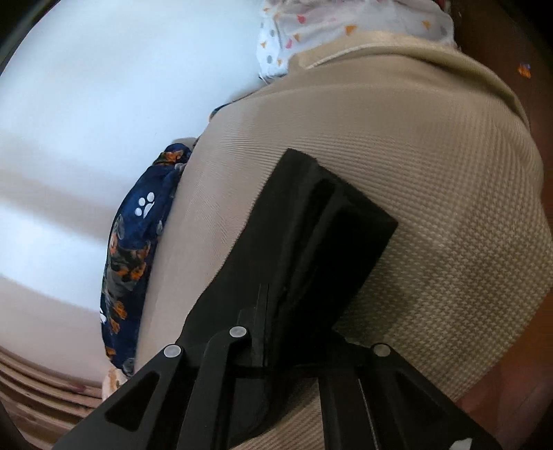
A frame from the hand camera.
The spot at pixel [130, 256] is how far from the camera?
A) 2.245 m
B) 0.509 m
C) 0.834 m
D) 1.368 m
B) 0.509 m
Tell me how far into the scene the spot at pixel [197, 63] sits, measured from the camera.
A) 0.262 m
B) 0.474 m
B) 0.474 m
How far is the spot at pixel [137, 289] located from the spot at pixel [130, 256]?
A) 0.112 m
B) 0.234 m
A) 0.112 m
